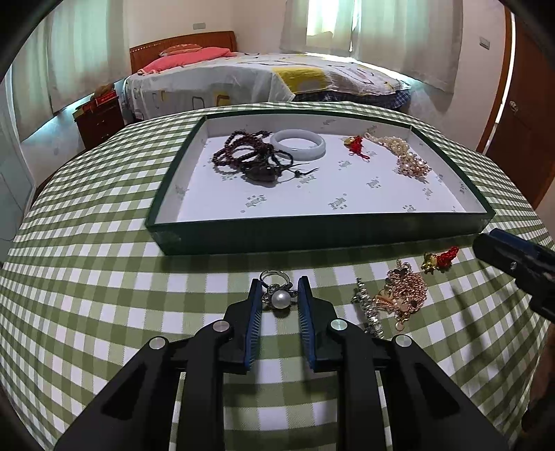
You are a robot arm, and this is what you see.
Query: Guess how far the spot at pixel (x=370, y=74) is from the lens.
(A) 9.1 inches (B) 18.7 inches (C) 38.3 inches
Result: C
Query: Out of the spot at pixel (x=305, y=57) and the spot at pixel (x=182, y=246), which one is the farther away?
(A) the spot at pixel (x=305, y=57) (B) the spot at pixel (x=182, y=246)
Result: A
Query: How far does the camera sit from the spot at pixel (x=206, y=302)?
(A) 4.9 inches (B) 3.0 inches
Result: A
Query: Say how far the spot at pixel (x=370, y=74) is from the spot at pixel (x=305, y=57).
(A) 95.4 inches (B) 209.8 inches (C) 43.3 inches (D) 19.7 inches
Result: D
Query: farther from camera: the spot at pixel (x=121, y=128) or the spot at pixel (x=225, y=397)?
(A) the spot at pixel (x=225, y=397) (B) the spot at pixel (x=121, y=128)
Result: B
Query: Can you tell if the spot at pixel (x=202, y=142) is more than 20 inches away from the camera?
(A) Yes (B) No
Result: B
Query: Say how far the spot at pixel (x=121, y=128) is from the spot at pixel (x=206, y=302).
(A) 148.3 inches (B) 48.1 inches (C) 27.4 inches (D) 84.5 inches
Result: D
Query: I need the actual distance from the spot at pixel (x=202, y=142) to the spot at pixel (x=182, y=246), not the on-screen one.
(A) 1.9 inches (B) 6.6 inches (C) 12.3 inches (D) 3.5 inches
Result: B
